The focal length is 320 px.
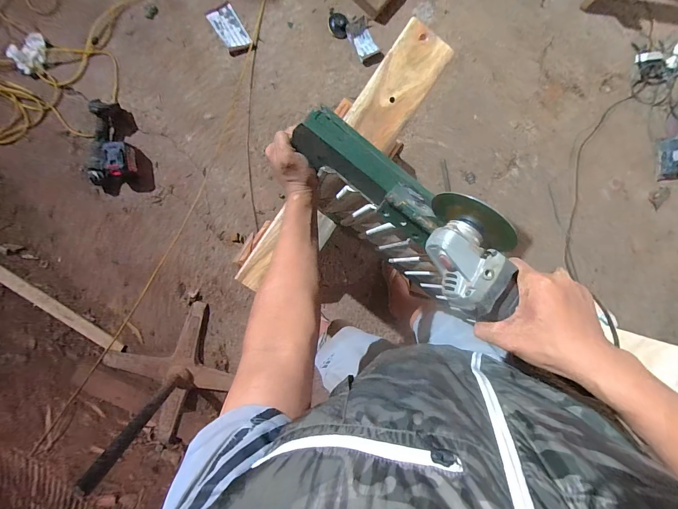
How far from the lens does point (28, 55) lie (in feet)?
3.408

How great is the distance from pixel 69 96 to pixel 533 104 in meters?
1.779

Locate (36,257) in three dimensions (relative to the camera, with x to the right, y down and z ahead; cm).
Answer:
(-107.1, 1.2, 113.2)

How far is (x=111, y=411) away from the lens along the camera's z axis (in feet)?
3.996

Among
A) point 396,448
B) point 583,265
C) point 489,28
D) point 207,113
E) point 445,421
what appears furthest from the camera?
point 583,265

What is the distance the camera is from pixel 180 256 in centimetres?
122.1

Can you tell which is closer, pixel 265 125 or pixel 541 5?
pixel 265 125

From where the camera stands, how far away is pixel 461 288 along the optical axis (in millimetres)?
340

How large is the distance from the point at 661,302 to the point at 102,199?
8.147 feet

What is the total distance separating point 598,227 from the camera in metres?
1.451

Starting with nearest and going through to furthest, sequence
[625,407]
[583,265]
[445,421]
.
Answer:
[445,421] → [625,407] → [583,265]

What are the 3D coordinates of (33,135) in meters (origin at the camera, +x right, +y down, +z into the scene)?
(-1.015, -0.394, 1.061)

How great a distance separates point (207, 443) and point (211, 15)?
140.2 cm

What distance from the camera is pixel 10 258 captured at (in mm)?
1130

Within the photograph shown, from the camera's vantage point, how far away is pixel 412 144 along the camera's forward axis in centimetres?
133.6

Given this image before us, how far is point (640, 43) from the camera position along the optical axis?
4.565 feet

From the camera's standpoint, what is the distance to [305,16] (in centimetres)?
121.6

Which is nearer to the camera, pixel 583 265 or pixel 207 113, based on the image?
pixel 207 113

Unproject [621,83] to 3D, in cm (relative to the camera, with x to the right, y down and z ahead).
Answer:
(124.9, -75.5, 141.2)

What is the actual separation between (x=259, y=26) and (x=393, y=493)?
144.6cm

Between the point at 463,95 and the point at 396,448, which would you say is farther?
the point at 463,95

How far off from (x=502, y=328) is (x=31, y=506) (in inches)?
23.43

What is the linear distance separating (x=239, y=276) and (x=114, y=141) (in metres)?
0.868
